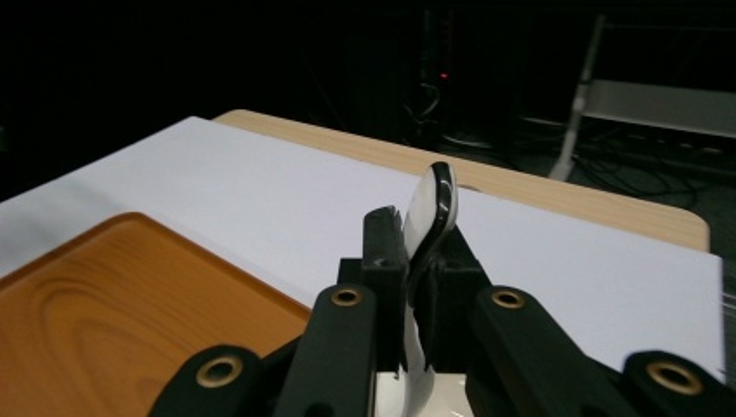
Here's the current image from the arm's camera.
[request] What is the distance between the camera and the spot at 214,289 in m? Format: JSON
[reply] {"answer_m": 0.363}
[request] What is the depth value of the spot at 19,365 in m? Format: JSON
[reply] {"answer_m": 0.316}
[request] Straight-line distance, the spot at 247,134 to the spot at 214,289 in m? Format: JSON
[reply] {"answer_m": 0.352}
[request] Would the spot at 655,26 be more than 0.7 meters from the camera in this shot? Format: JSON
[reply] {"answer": true}
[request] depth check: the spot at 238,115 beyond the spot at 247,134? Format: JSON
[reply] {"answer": true}
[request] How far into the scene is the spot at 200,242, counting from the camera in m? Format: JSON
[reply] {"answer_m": 0.427}
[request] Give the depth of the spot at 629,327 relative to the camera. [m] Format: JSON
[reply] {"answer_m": 0.291}
